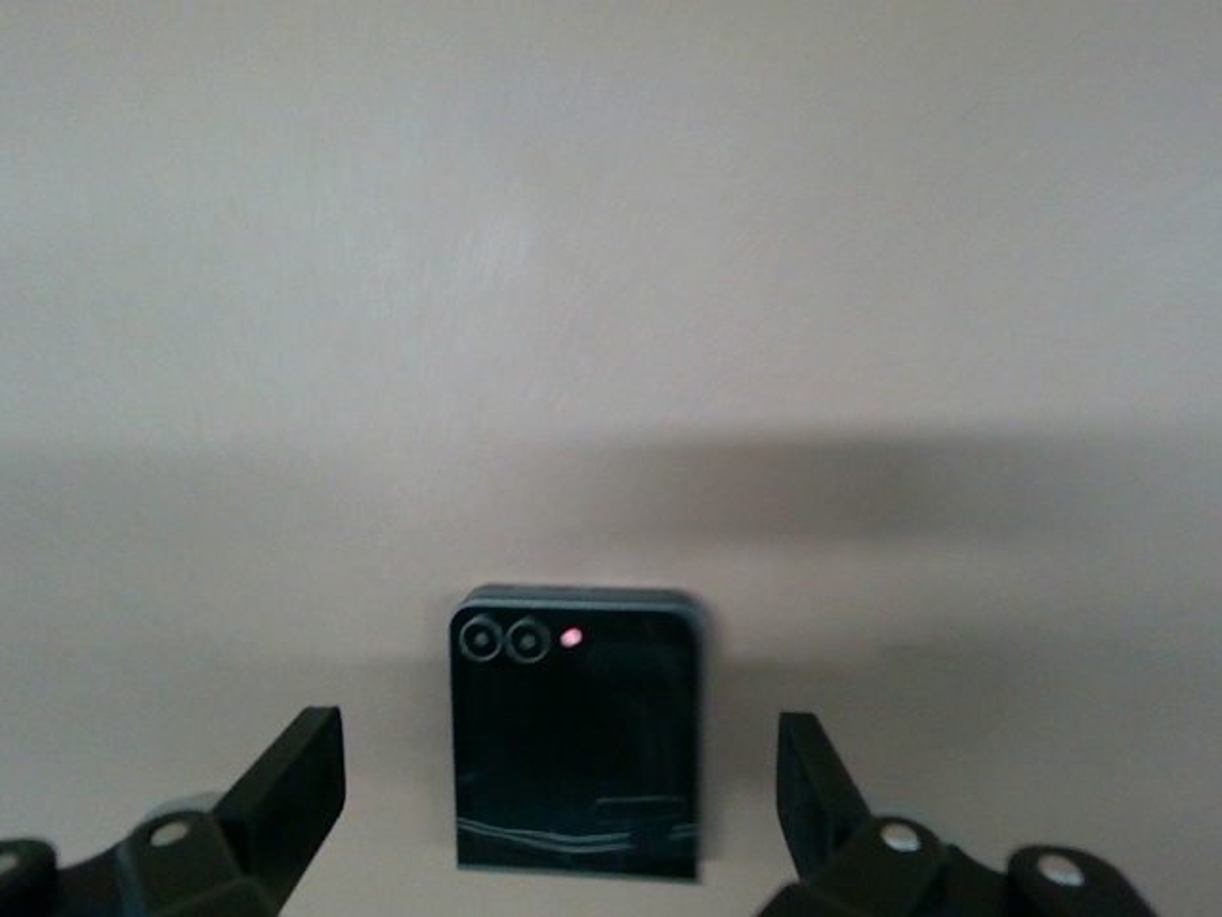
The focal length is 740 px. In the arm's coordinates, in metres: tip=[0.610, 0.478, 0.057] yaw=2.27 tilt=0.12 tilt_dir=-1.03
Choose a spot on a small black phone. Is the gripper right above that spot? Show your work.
Small black phone: at (575, 682)
Where the gripper would land: (594, 659)
Gap right in the picture ~ -0.006 m
Gap up in the picture ~ -0.007 m
Picture right, in the arm's axes = (cos(yaw), sin(yaw)) = (cos(2.27), sin(2.27)) = (-0.644, 0.765)
Picture up, in the arm's axes = (-sin(yaw), cos(yaw)) = (-0.765, -0.644)
Move = gap right * picture right + gap up * picture up = -0.006 * (-0.644, 0.765) + (-0.007) * (-0.765, -0.644) = (0.009, 0.000) m
Target = tip + move = (0.610, 0.478) + (0.009, 0.000) = (0.619, 0.478) m
Length of the move = sqrt(0.009**2 + 0.000**2) = 0.009 m
Lined up (within 0.02 m)? 0.009 < 0.02, so yes
